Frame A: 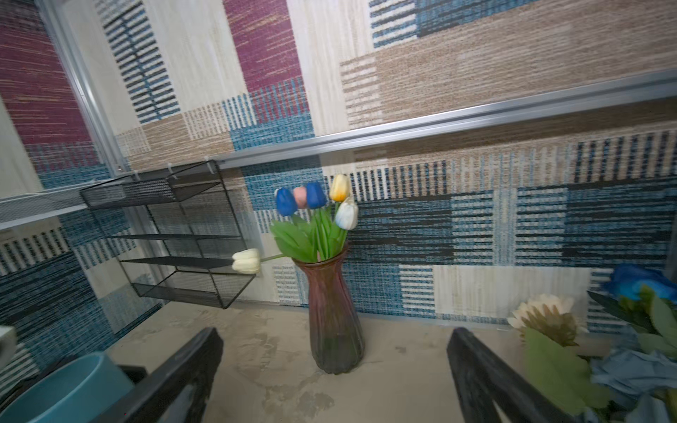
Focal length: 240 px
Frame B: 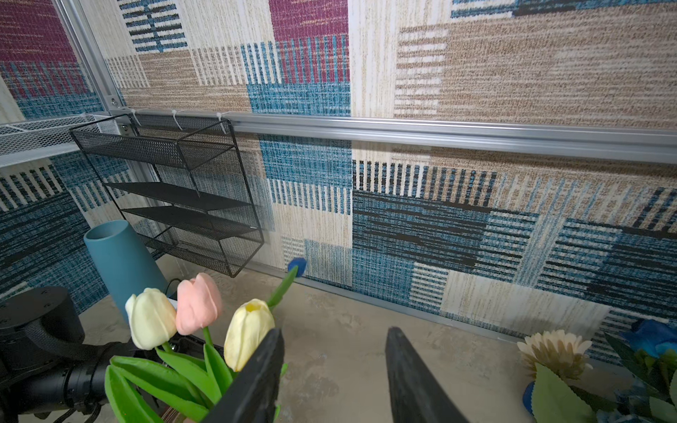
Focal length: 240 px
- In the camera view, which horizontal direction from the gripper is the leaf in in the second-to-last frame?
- Right
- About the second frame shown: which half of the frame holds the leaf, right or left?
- Right
